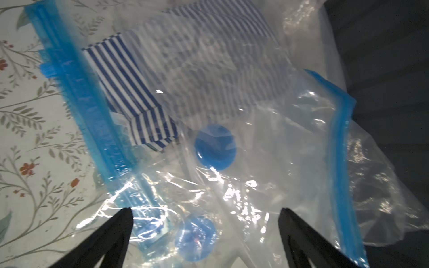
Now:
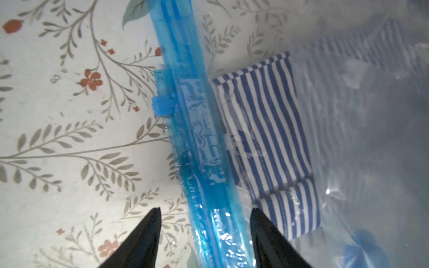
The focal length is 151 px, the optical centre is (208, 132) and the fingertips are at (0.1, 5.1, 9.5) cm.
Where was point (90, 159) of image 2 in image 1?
[5, 111]
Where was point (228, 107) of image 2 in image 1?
[95, 62]
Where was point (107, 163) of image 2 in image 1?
[18, 113]
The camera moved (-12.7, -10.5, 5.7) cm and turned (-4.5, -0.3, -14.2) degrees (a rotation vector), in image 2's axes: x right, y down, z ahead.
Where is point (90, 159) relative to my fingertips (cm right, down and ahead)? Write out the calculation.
Match in image 1: (5, 111)
Lens distortion: small
With the camera's turn undone = (5, 111) rotated by (4.5, 0.3, 14.2) degrees = (15, 49)
Parallax in y = 49 - 159 = -110 px
Pixels from centre = 49 - 132 = -83 px
Depth = (focal length × move down - pixels from centre × move ahead) / parallax = (151 × (-10.5) - (-83) × 5.7) / (-110) = (-1585.5 - (-473.1)) / (-110) = -1112.4 / (-110) = 10.1 cm
Right of the camera = (x - centre x) × depth / focal length = (90 - 208) × 10.1 / 151 = -7.9 cm
Down from the camera = (y - centre y) × depth / focal length = (159 - 132) × 10.1 / 151 = 1.8 cm
Offset = (right, down, depth) - fingertips = (-7.9, 1.8, 10.1) - (0.1, 5.1, 9.5) = (-8.0, -3.3, 0.6) cm
Is that point where the fingertips would close? no
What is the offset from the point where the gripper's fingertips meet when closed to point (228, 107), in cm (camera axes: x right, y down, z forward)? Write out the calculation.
Match in image 1: (95, 62)
Lens distortion: small
With the camera's turn undone = (95, 62) rotated by (4.5, 0.3, 14.2) degrees = (114, 20)
Parallax in x = 114 - 228 = -114 px
Pixels from centre = 114 - 208 = -94 px
Depth = (focal length × move right - pixels from centre × move ahead) / parallax = (151 × (-12.7) - (-94) × 5.7) / (-114) = (-1917.7 - (-535.8)) / (-114) = -1381.9 / (-114) = 12.1 cm
Right of the camera = (x - centre x) × depth / focal length = (228 - 208) × 12.1 / 151 = 1.6 cm
Down from the camera = (y - centre y) × depth / focal length = (107 - 132) × 12.1 / 151 = -2.0 cm
Offset = (right, down, depth) - fingertips = (1.6, -2.0, 12.1) - (0.1, 5.1, 9.5) = (1.5, -7.1, 2.6) cm
Is that point where the fingertips would close? no
